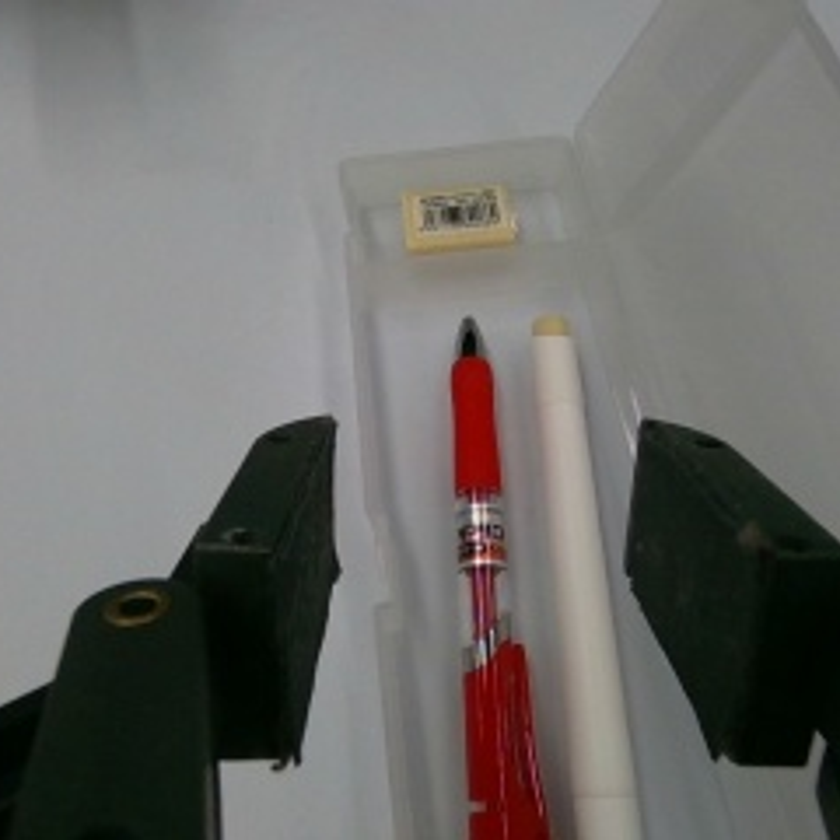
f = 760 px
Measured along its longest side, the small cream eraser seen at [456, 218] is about 1.3 inches.
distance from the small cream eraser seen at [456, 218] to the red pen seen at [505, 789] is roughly 6.0 inches
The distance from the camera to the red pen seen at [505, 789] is 6.0 inches.
